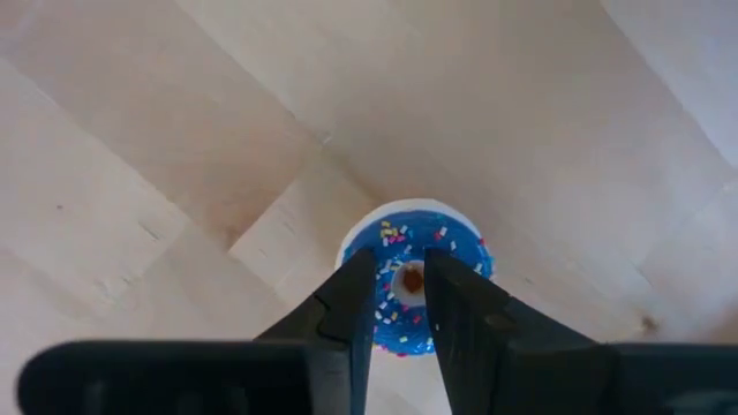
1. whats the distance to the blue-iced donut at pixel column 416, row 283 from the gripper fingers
0.5 cm
